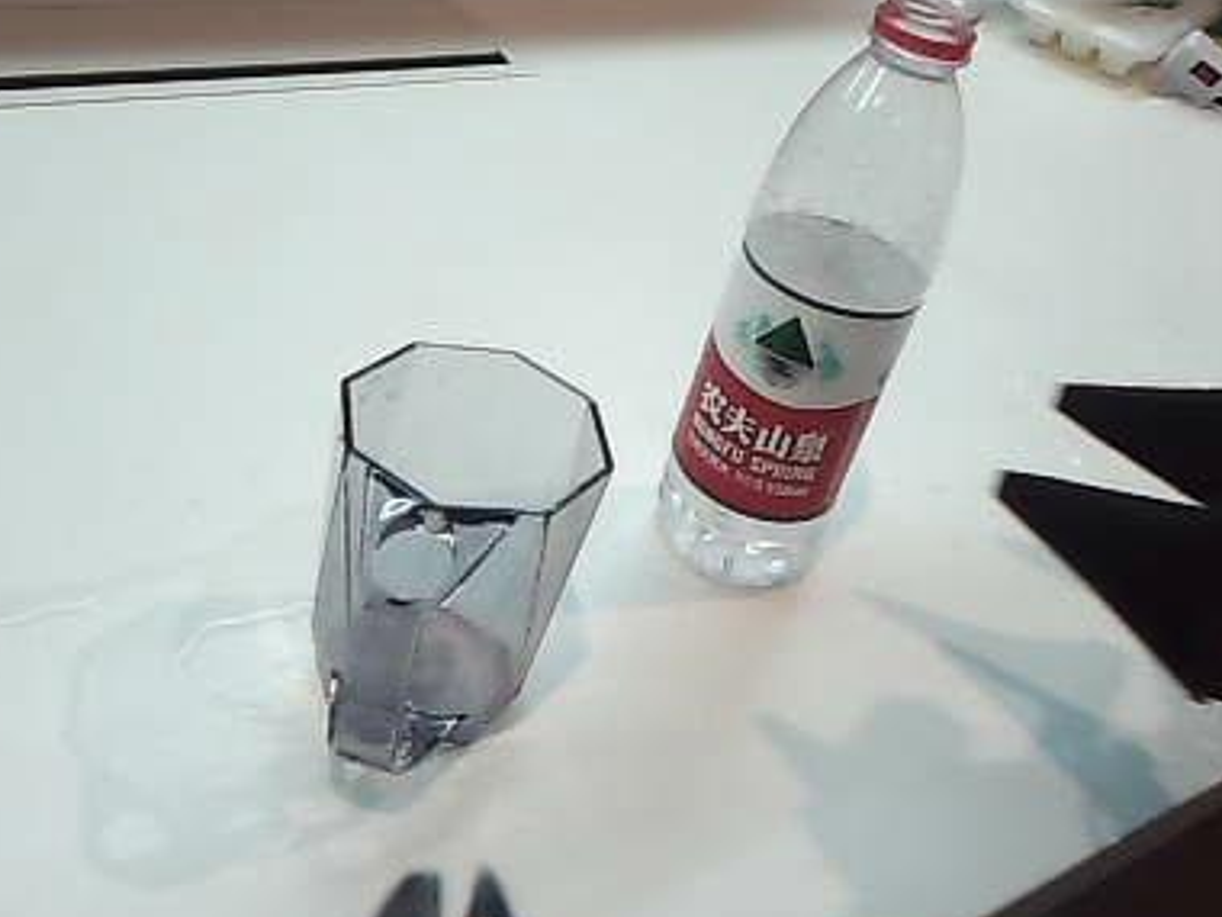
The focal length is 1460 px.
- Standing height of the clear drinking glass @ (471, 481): 10.5 cm
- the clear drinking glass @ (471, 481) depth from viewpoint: 45.0 cm
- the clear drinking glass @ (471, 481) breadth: 6.9 cm
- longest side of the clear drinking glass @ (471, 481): 11.8 cm
